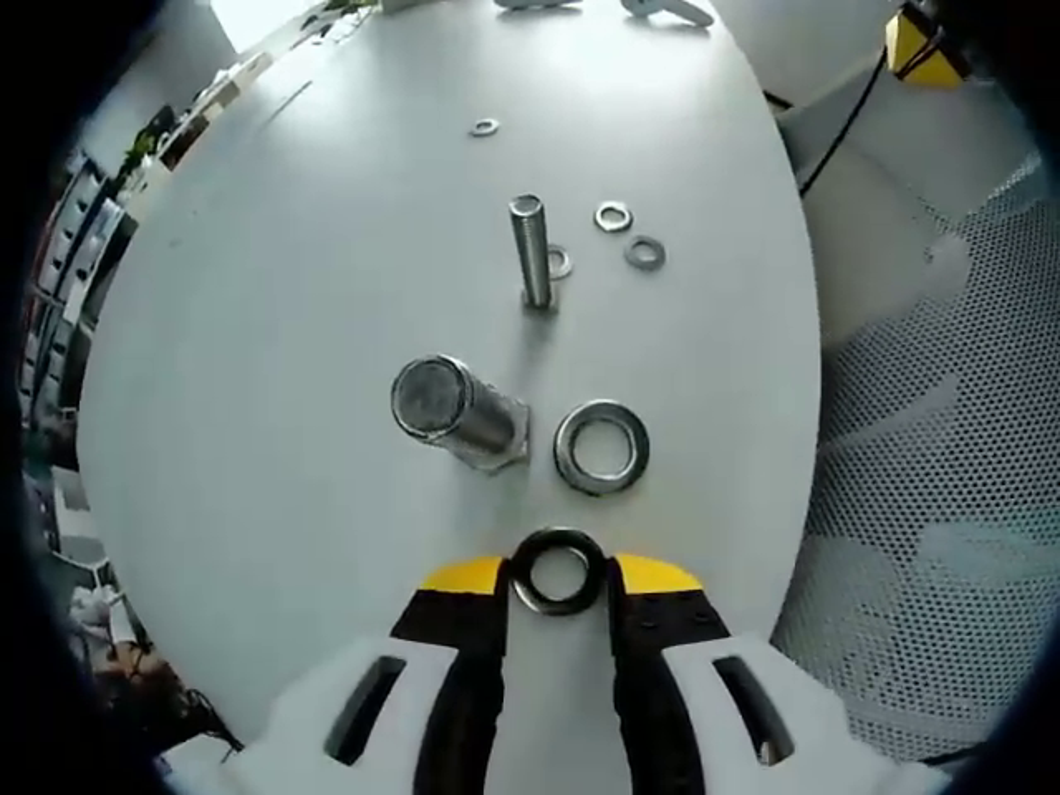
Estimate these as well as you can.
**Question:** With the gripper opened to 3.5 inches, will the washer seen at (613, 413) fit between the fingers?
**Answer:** Yes.

